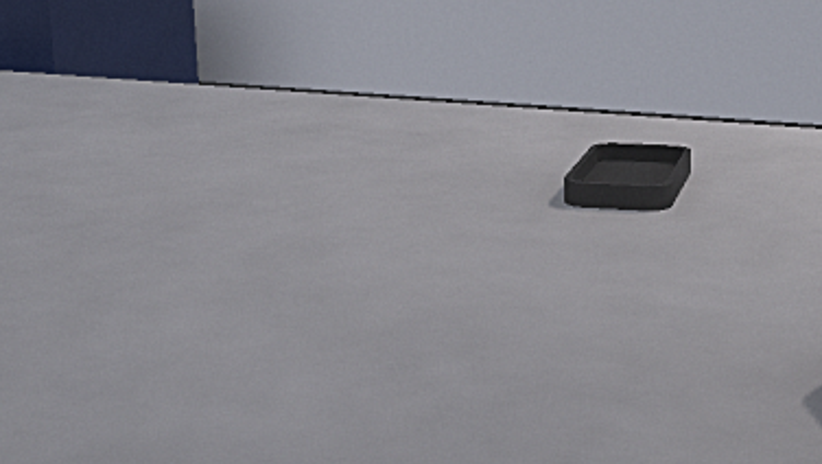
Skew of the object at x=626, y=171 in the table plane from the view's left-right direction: 73°
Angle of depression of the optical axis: 16°
